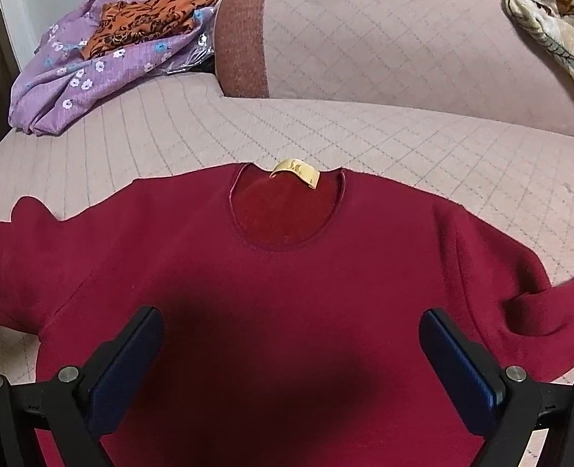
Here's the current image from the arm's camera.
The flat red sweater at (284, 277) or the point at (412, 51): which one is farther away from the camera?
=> The farther one is the point at (412, 51).
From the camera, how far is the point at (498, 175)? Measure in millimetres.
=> Around 286 millimetres.
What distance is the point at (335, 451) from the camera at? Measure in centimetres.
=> About 13.8 centimetres from the camera.
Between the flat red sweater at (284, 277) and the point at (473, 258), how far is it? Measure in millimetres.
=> ~147 millimetres
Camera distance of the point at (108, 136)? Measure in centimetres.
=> The point at (108, 136) sits about 36.4 centimetres away.
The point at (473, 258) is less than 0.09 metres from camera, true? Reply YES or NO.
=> NO
